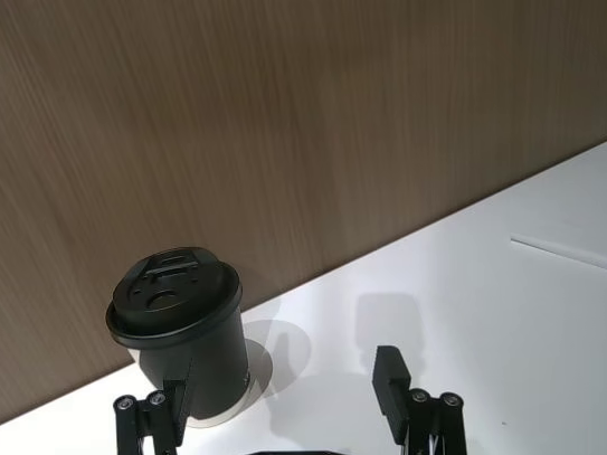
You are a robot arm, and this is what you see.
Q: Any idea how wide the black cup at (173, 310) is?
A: 8.1 cm
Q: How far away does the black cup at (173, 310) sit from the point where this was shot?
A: 25.6 cm
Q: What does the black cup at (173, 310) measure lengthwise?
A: 11.4 cm
